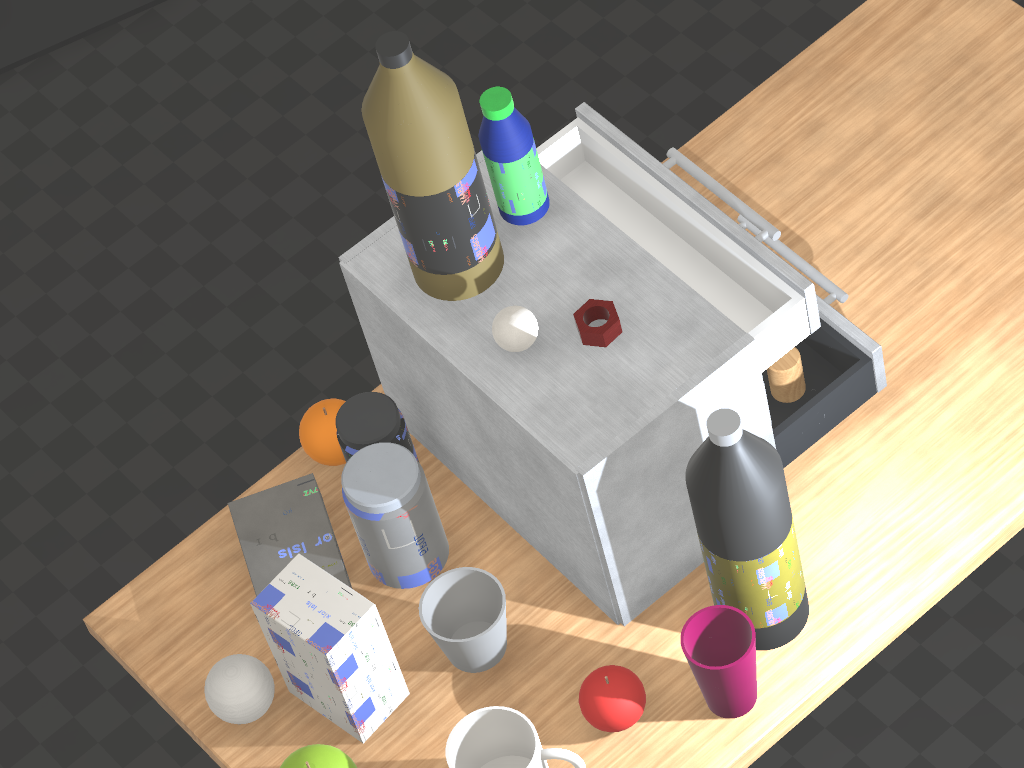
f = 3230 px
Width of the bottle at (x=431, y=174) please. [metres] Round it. 0.1 m
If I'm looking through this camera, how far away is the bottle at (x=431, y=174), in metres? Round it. 2.9 m
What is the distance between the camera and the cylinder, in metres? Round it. 3.2 m
